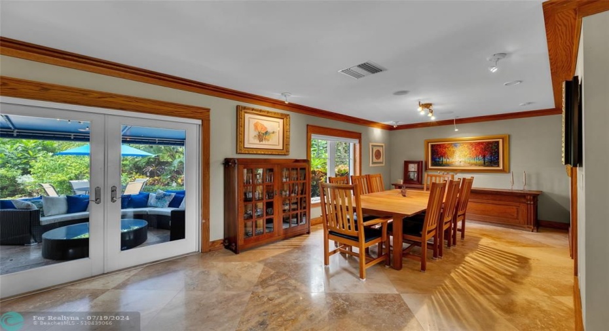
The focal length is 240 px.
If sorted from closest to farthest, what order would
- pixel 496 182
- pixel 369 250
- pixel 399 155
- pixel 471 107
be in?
pixel 369 250
pixel 471 107
pixel 496 182
pixel 399 155

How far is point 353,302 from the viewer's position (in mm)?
2152

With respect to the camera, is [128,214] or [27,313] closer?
[27,313]

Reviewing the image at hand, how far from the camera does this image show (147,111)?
9.25ft

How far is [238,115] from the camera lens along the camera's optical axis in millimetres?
3582

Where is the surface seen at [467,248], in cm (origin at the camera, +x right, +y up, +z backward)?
(233, -118, -348)

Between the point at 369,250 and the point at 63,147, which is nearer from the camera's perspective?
the point at 63,147

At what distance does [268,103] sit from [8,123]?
2.77 metres

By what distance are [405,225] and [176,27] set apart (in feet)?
10.4

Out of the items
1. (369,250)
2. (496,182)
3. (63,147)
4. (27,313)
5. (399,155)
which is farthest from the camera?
(399,155)

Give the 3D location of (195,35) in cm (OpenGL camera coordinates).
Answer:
(-89, 106, -199)

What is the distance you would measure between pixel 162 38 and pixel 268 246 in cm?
280

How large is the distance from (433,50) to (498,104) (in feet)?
9.52

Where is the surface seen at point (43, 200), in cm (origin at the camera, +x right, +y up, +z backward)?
(-250, -33, -234)

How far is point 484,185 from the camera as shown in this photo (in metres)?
5.29

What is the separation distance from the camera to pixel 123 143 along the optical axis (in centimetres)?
274

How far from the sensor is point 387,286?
2.42 metres

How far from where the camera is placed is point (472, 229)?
4.52 meters

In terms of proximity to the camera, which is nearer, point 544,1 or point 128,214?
point 544,1

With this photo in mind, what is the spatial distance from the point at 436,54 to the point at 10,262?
4.33 meters

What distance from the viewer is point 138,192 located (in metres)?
2.86

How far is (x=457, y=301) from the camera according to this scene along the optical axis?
2.16 meters

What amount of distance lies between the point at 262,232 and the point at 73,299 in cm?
203
